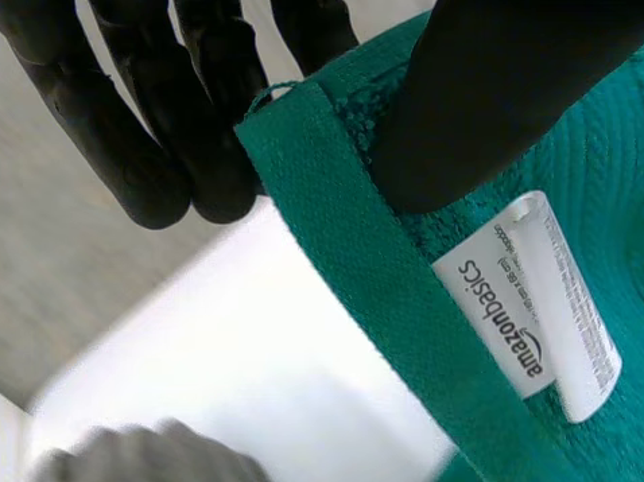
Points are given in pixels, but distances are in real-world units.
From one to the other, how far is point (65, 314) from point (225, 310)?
9.20 inches

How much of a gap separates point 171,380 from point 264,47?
0.42 metres

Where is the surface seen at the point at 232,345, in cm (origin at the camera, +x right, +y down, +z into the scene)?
(-9.0, 10.5, 52.8)

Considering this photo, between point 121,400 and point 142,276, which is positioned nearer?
point 121,400

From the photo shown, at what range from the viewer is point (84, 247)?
0.64m

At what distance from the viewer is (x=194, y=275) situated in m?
0.68

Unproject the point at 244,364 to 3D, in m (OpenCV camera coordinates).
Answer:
(-0.073, 0.116, 0.496)

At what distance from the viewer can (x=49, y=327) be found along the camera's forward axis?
65.2 cm

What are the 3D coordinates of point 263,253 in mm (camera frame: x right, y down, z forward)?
(-71, 15, 632)

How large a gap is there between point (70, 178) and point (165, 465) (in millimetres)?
397

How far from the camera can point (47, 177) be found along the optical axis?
1.970ft

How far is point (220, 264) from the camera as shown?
26.21 inches

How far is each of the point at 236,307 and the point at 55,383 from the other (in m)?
0.28

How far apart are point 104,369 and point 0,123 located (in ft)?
1.02

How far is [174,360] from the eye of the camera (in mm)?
562

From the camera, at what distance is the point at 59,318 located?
0.66m

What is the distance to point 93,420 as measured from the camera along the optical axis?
0.56 meters

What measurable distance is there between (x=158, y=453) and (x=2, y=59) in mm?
457

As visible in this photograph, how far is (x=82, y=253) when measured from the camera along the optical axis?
2.114ft
